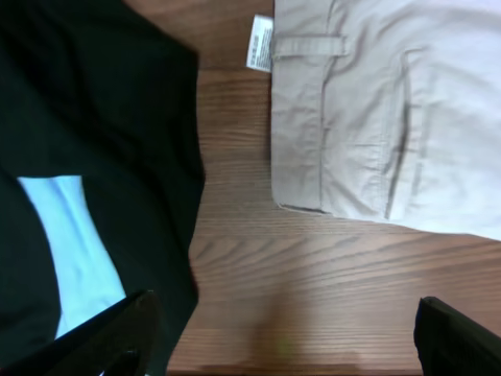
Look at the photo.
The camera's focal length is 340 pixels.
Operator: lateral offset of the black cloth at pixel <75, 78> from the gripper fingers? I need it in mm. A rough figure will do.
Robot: 161 left
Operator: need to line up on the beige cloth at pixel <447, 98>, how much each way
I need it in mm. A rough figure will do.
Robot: 112 right / 24 up
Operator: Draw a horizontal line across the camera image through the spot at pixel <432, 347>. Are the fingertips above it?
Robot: yes
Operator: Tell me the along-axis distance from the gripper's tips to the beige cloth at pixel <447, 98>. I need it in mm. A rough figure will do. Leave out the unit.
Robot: 174
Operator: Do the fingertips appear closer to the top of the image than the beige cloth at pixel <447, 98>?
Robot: no
